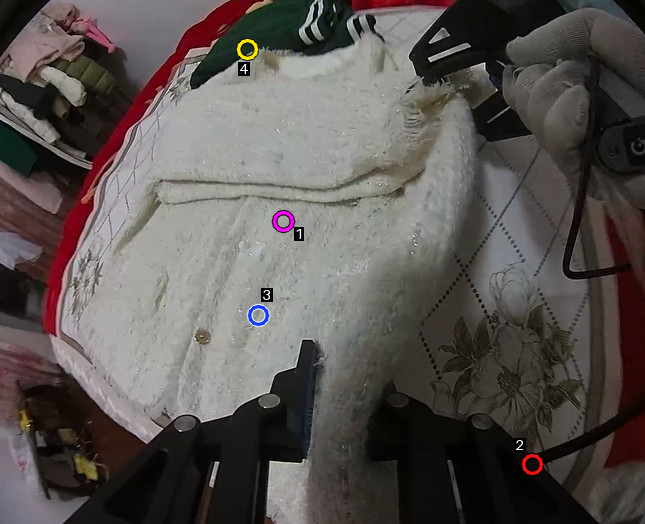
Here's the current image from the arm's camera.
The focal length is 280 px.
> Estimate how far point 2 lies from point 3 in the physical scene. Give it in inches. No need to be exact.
Approx. 7 inches
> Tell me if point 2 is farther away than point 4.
No
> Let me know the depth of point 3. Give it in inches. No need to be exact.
Approx. 8 inches
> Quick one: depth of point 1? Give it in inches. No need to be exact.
Approx. 8 inches
